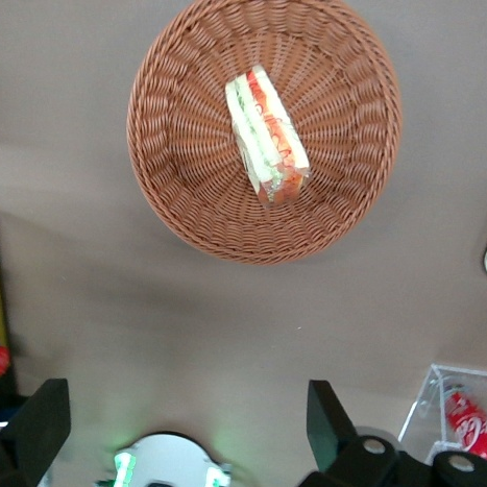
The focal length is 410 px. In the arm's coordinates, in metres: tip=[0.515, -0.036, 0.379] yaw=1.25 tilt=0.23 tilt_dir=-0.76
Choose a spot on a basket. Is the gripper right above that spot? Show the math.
Basket: at (326, 63)
Going straight down, the gripper lands at: (237, 192)
Offset right in the image: about 0.098 m
Offset up in the image: about 0.144 m
Image right, in the arm's axes = (cos(yaw), sin(yaw)) = (cos(1.25), sin(1.25)) = (0.315, 0.949)
Image up, in the arm's axes = (-sin(yaw), cos(yaw)) = (-0.949, 0.315)
Move = offset right * image right + offset up * image up = 0.098 * (0.315, 0.949) + 0.144 * (-0.949, 0.315) = (-0.106, 0.138) m
New position = tip + move = (0.515, -0.036) + (-0.106, 0.138) = (0.409, 0.102) m
Distance to move = sqrt((-0.106)^2 + 0.138^2) = 0.174 m
Lined up (within 0.02 m)? 0.174 >= 0.02, so no
